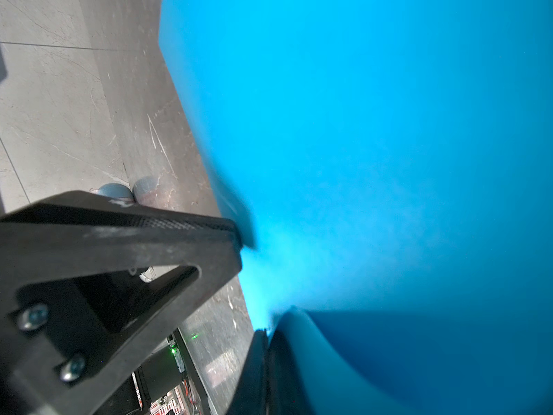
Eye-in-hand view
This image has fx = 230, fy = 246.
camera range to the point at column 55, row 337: 7.2 centimeters
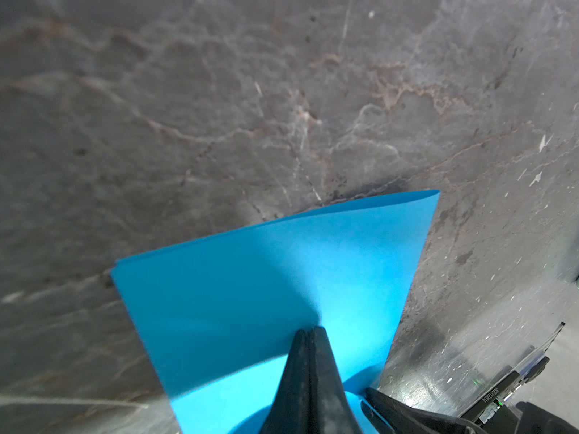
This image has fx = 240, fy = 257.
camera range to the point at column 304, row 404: 6.6 centimeters
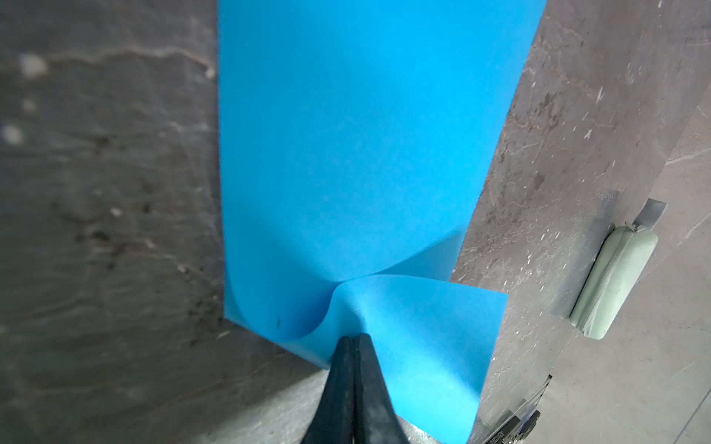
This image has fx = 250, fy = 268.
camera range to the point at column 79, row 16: 3.5 centimeters
